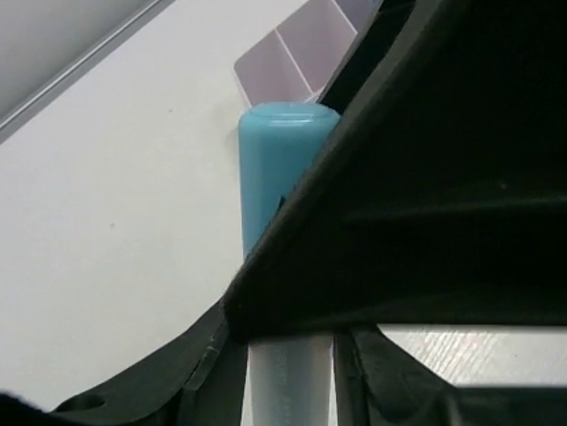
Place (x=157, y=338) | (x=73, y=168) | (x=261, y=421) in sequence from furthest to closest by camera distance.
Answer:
(x=73, y=168) > (x=157, y=338) > (x=261, y=421)

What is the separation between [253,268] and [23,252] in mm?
457

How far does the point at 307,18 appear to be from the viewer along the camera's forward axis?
471mm

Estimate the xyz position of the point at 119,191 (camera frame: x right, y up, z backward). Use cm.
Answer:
(-15.7, 2.0, -51.8)

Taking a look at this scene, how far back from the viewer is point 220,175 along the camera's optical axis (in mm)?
510

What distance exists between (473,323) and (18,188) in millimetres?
539

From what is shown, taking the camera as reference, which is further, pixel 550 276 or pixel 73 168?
pixel 73 168

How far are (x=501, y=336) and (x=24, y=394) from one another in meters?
0.37

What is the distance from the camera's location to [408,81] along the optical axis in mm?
85

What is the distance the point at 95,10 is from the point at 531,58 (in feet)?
2.27

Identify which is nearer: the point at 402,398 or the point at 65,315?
the point at 402,398

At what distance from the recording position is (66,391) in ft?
1.35

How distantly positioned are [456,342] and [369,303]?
1.042 ft

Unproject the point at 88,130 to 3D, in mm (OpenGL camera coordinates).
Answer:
(-205, 86, -570)

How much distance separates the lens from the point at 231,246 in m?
0.46

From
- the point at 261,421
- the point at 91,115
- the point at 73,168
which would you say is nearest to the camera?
the point at 261,421

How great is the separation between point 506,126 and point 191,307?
0.38 metres

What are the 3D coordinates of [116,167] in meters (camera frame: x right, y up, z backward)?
(-0.165, 0.045, -0.535)

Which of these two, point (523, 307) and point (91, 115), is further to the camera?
point (91, 115)

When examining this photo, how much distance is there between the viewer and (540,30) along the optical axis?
0.08 metres

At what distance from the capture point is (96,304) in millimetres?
452

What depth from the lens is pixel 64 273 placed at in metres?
0.47

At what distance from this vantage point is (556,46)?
8.1cm
